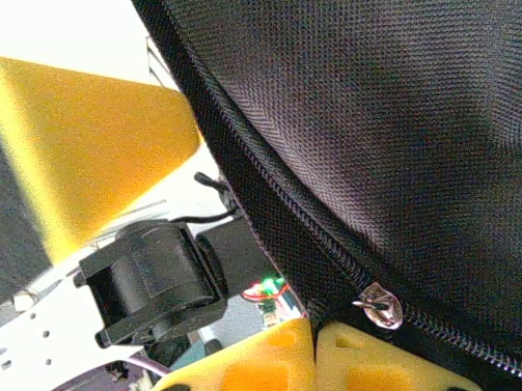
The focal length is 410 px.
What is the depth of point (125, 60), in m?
0.509
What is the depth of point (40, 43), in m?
0.436
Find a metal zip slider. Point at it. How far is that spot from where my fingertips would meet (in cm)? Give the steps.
Where the fingertips would meet: pixel (318, 340), depth ≈ 9.4 cm
Metal zip slider: pixel (380, 305), depth ≈ 10.0 cm
Forward = object depth - fingertip depth = 10.0 - 9.4 = 0.6 cm
Right of the fingertips ≈ 1.5 cm
Down from the fingertips ≈ -0.6 cm
Total distance = sqrt(forward^2 + right^2 + down^2) = sqrt(0.6^2 + 1.5^2 + (-0.6)^2) = 1.7 cm
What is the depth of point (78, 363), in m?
0.276
